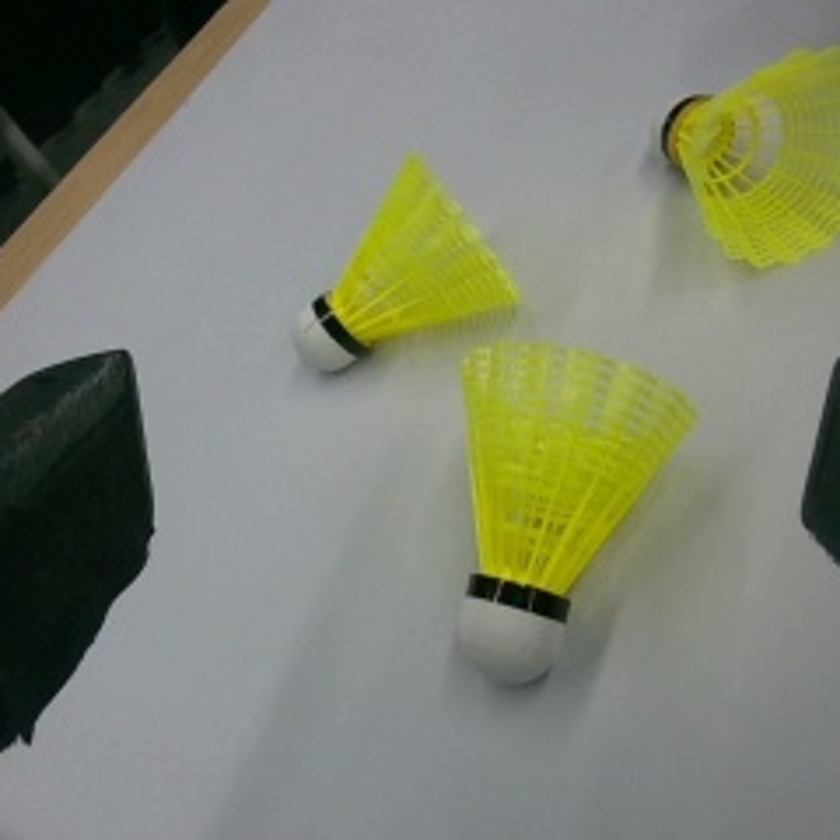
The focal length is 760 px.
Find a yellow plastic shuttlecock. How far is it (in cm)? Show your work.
Position in the image: (425, 278)
Edge pixels: (306, 355), (467, 226)
Size in the image = sqrt((467 - 306)**2 + (355 - 226)**2) = 206 px
Real size ~ 7.5 cm
Depth = focal length * real size / size in the image = 760 * 7.5 / 206 = 27.7 cm
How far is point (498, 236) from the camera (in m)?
0.305
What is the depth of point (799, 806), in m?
0.161
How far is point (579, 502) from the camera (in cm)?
18.7
